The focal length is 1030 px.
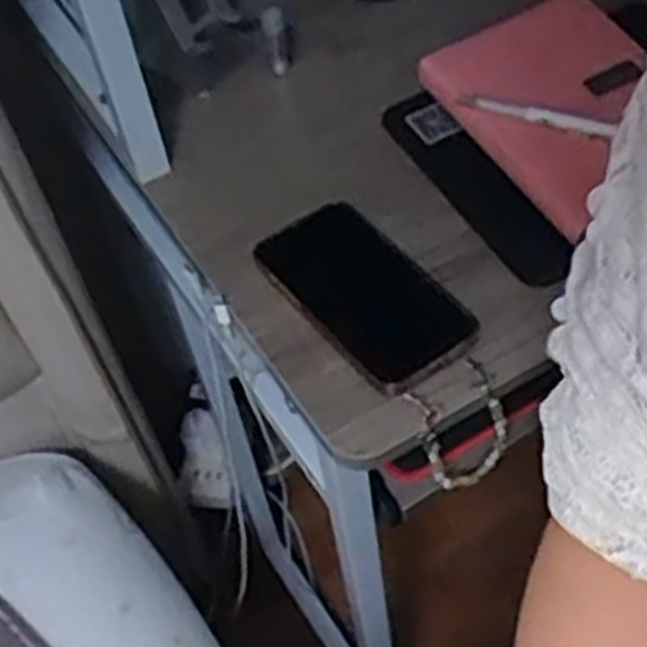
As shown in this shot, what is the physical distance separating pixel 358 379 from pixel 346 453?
52mm

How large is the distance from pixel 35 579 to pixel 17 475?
127 mm

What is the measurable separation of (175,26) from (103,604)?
447 mm

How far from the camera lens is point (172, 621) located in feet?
2.71

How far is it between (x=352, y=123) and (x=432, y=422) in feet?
0.91

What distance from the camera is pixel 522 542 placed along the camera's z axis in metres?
1.33

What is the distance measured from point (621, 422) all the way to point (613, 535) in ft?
0.14

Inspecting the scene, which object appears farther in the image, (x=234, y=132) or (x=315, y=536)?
(x=315, y=536)

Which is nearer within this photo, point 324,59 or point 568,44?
point 568,44

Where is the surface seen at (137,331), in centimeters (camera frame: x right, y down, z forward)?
(-24.7, 1.2, 140.3)

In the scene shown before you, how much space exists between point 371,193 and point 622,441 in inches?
18.20

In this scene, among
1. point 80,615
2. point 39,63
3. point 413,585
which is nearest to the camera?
point 80,615

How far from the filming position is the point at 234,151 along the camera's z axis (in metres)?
0.78

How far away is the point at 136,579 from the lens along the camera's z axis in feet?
2.75

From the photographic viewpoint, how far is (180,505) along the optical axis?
1092 mm

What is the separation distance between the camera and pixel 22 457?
964 millimetres

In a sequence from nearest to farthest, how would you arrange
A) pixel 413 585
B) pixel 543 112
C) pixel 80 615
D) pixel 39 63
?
pixel 543 112, pixel 80 615, pixel 39 63, pixel 413 585

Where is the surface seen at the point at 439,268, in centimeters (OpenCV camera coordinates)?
(8.0, -3.7, 70.9)

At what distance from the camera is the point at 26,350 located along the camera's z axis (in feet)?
2.93

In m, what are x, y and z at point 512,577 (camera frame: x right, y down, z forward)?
(0.246, 0.331, 1.311)

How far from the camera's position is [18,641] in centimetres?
80.3

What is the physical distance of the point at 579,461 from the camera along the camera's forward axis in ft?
1.09

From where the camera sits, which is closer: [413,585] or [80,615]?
[80,615]
